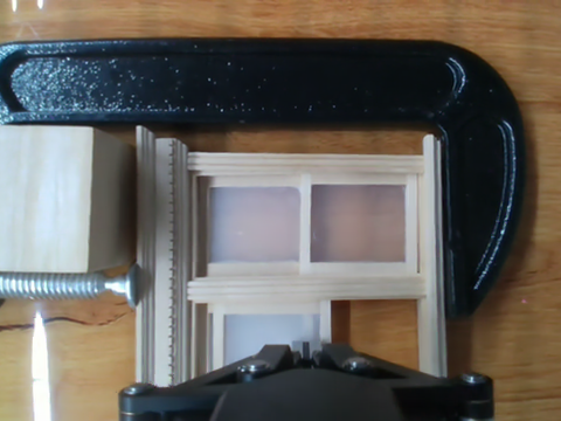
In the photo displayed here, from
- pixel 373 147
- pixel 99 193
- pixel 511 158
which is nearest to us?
pixel 99 193

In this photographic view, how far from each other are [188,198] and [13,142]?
3.10 inches

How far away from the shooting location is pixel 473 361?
0.269 m

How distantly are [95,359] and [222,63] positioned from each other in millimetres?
166

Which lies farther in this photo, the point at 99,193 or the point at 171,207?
the point at 171,207

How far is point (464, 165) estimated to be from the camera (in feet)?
0.841

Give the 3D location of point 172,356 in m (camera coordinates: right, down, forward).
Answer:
(-0.052, 0.070, 0.261)

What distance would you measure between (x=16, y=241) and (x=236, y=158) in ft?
0.340

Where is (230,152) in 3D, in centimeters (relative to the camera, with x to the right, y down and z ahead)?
(-2.6, -3.1, 28.1)

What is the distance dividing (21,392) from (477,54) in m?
0.296

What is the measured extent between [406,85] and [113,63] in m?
0.148

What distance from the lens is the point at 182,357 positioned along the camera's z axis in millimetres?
265

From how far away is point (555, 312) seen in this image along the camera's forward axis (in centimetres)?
26.8

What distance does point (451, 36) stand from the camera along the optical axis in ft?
0.902

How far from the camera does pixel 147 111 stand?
0.270m

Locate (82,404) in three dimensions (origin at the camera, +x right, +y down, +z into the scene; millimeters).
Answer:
(-102, 100, 282)

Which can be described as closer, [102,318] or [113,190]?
[113,190]

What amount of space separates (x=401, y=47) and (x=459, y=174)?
7.1 centimetres

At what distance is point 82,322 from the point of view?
0.929 feet

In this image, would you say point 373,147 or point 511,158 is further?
point 373,147

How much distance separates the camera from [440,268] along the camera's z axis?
0.252 metres

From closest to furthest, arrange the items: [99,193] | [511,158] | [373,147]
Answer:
[99,193] < [511,158] < [373,147]

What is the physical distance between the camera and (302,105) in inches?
10.57
